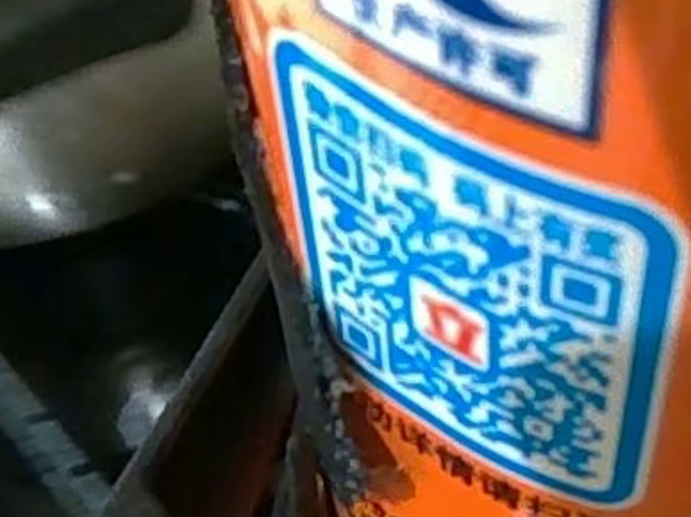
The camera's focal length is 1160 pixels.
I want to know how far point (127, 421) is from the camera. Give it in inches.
The camera is 13.0 inches from point (127, 421).
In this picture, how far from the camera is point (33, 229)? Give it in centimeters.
Estimated at 35.7 centimeters.
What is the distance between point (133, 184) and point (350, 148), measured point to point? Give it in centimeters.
About 30.5 centimeters, straight-line.
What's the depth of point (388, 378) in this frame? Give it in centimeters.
Its depth is about 6.1 centimeters.
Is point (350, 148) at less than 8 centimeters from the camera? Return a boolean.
True
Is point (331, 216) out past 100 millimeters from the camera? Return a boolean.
False
